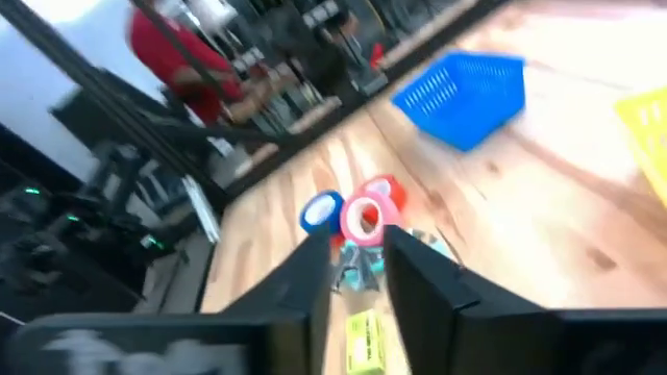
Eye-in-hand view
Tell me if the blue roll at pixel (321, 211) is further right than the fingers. no
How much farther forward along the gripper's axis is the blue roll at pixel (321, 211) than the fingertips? The blue roll at pixel (321, 211): 0.279 meters.
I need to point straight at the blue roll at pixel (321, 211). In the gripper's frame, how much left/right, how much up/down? It's 0.024 meters to the left and 0.117 meters down.
